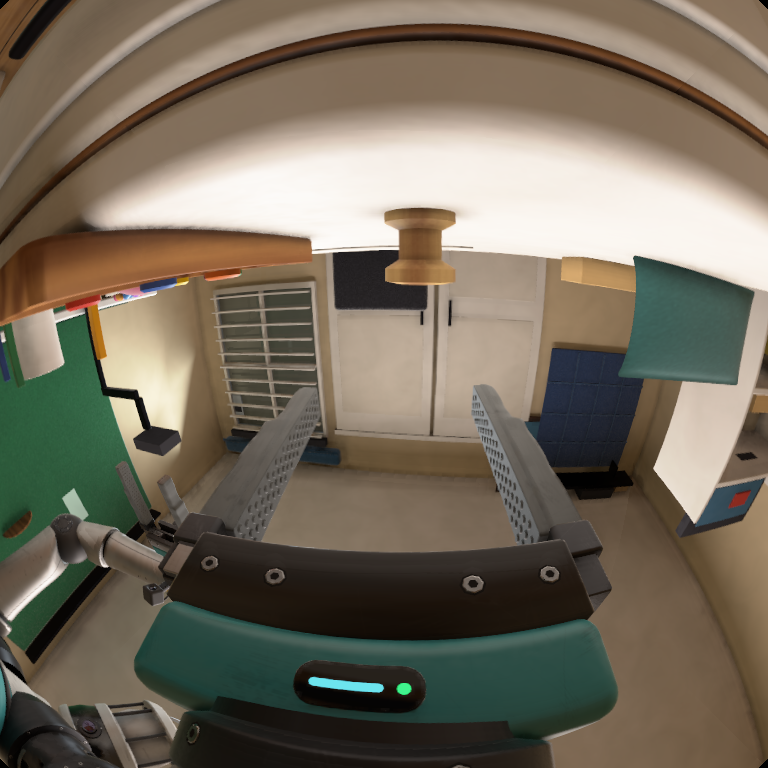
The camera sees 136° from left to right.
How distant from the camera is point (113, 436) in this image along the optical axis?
172.3 cm

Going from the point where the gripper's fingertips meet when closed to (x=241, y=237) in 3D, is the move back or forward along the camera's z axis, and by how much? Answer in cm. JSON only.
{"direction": "forward", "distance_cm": 8.6}

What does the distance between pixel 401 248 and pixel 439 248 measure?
2.9 cm

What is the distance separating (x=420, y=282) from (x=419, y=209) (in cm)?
5.3

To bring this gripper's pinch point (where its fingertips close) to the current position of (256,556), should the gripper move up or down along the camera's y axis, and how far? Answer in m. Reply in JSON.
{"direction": "down", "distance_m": 0.027}

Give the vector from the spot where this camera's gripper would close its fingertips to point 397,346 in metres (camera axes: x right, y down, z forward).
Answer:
(0.100, -0.302, 2.351)

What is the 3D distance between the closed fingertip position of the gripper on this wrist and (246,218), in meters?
0.168

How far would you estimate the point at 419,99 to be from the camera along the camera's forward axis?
0.073 metres

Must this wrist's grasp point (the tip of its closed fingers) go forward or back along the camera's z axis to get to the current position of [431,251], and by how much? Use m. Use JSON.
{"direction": "forward", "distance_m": 0.057}

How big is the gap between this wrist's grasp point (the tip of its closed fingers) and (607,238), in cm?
27.0

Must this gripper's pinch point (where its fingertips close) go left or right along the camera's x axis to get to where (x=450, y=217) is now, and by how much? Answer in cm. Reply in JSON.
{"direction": "right", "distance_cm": 4.3}

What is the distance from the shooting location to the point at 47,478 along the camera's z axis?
112.8 cm

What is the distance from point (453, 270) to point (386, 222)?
0.063 m

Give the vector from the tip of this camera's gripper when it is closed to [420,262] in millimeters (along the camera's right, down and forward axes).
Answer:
(21, -98, 56)

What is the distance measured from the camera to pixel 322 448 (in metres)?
2.951

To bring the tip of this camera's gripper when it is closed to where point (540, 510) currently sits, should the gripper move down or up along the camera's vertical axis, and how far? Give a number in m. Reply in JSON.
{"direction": "down", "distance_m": 0.026}

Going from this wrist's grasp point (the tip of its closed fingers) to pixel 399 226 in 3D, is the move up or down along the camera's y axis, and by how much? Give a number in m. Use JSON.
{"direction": "up", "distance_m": 0.127}

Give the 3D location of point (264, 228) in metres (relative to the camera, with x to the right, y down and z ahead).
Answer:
(-0.111, -0.145, 0.264)

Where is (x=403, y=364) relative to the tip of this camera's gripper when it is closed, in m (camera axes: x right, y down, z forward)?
(0.149, -0.164, 2.397)

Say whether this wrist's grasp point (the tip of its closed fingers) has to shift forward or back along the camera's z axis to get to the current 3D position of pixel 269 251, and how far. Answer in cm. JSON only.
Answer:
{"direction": "forward", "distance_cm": 13.8}
